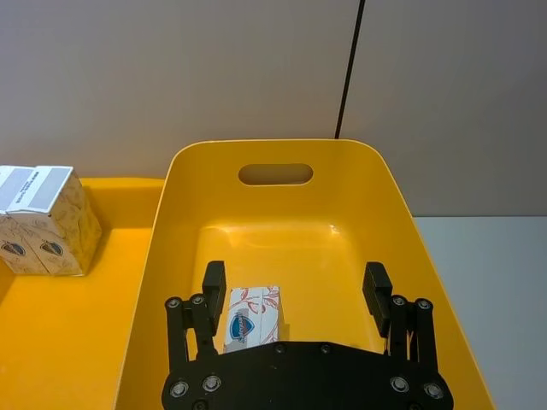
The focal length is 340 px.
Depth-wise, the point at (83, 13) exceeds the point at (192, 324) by 10 cm.
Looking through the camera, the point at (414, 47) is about 27 cm away.
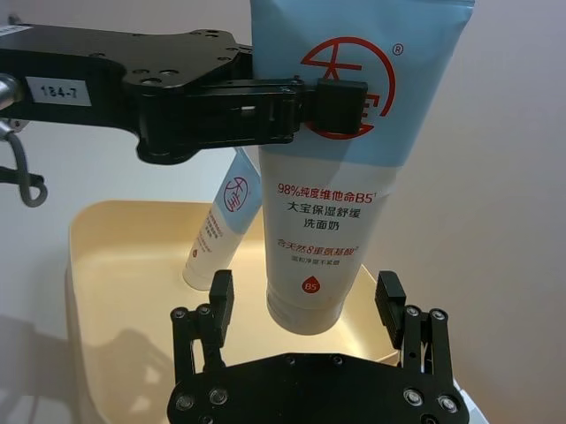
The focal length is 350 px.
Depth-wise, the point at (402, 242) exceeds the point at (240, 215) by 8 cm.
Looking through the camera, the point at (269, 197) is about 17 cm away.
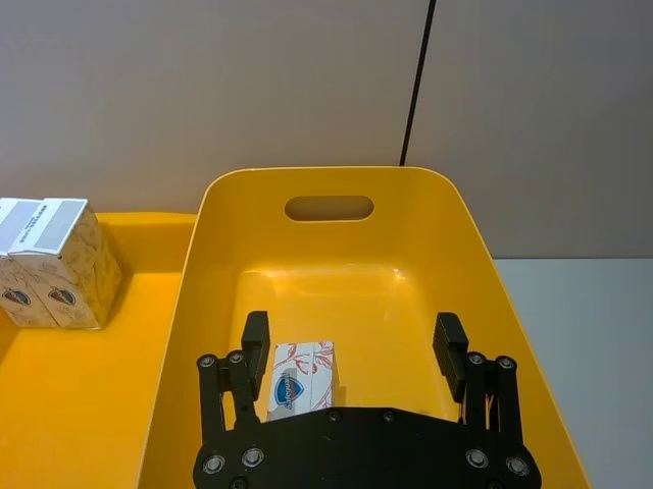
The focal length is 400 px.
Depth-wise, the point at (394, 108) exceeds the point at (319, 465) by 20 cm.
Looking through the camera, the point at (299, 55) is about 27 cm away.
